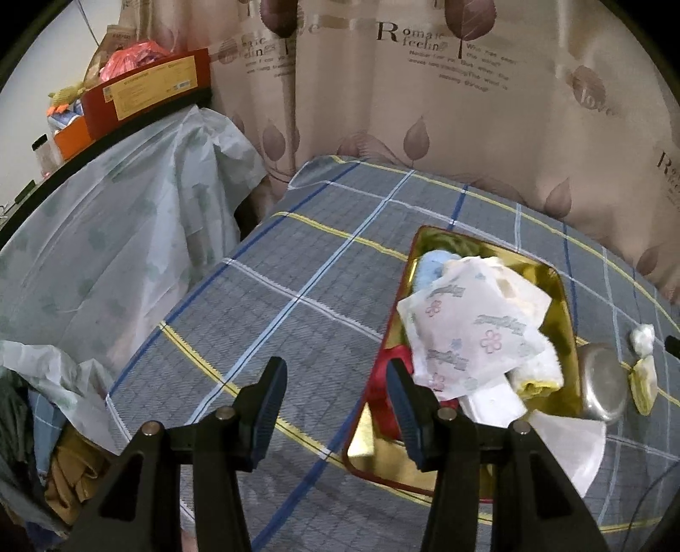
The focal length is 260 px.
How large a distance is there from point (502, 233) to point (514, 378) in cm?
25.4

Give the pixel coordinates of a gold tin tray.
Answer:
(562, 331)

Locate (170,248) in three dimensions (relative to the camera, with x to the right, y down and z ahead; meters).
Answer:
(-0.407, -0.108, 0.542)

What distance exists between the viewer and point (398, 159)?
46.1cm

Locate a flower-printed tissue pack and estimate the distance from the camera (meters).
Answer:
[472,331], 0.155 meters

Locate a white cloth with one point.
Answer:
(571, 445)

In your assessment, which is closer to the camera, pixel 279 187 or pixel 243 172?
pixel 279 187

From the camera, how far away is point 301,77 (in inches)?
12.81

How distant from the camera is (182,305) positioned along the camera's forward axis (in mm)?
254

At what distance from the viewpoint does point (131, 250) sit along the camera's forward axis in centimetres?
48.8

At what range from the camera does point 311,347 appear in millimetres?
223

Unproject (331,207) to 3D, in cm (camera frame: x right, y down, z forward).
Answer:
(-0.6, -12.2, 36.3)

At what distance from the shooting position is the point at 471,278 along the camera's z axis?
7.01 inches

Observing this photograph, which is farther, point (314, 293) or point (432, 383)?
point (314, 293)

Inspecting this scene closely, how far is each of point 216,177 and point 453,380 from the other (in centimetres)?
72.1

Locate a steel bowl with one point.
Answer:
[603,380]

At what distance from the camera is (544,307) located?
0.194 metres

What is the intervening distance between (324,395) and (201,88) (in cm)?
76.5

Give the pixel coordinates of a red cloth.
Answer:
[380,382]

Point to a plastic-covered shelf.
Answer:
[111,237]

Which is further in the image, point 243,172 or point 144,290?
point 243,172

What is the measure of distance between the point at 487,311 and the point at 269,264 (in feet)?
0.746

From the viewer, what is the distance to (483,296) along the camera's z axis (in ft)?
0.542
